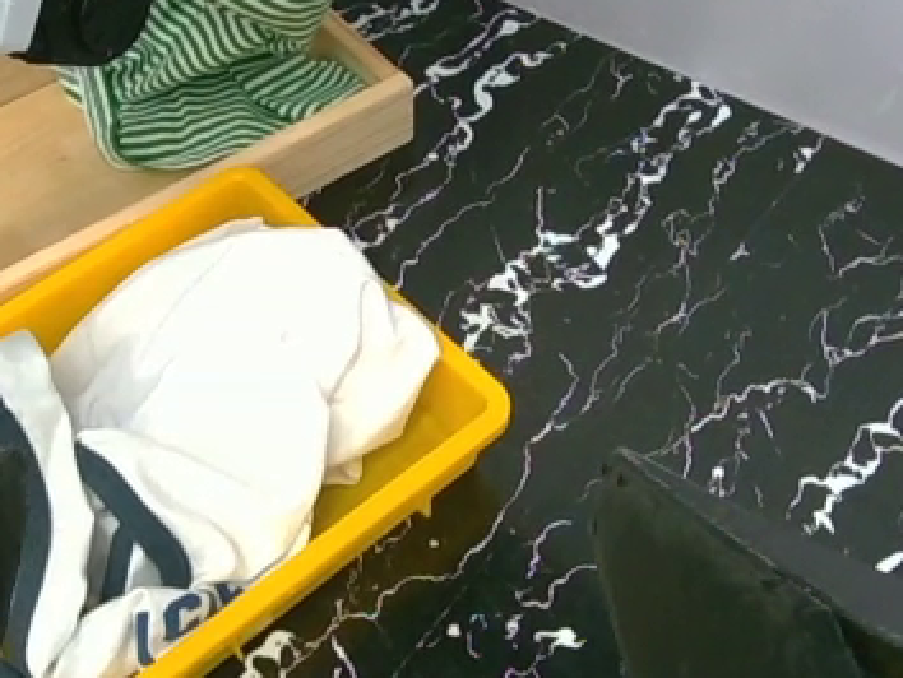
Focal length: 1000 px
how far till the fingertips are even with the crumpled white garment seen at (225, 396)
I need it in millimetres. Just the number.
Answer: 233
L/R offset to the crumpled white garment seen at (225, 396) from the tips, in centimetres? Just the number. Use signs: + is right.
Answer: -4.2
